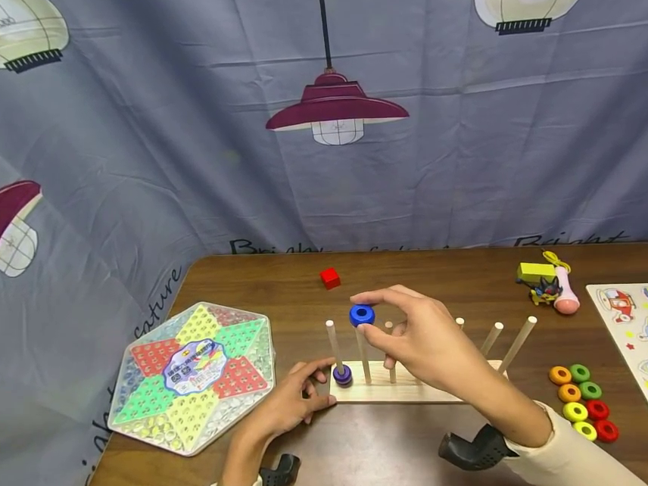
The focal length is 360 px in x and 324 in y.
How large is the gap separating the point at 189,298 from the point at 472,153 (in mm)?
615

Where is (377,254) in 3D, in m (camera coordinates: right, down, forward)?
(0.119, 0.028, 0.773)

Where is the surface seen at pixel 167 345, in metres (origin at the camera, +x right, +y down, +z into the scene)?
(-0.278, 0.203, 0.661)

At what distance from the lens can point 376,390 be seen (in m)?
0.541

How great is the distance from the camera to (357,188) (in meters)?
0.620

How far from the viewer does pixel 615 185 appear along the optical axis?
0.603m

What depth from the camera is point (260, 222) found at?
736 mm

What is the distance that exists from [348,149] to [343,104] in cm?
7.7

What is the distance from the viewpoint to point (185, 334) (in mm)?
672

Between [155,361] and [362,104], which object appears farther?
[155,361]

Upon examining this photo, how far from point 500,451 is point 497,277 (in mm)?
431

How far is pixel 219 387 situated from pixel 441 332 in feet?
1.411

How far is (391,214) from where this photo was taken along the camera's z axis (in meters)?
0.668

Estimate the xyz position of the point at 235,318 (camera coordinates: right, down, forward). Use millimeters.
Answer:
(-164, 158, 681)

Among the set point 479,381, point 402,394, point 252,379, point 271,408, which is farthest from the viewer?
point 252,379

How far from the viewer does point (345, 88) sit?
0.487 metres

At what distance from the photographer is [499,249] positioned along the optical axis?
73.1cm

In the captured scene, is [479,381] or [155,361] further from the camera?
[155,361]

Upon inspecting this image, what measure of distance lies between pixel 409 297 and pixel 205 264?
578mm

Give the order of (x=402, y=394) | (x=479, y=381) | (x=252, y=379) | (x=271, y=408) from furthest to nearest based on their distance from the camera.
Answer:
(x=252, y=379) > (x=402, y=394) > (x=271, y=408) > (x=479, y=381)

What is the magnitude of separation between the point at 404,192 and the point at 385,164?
0.244 ft

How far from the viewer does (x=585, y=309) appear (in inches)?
23.27

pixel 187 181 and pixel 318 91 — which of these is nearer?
pixel 318 91
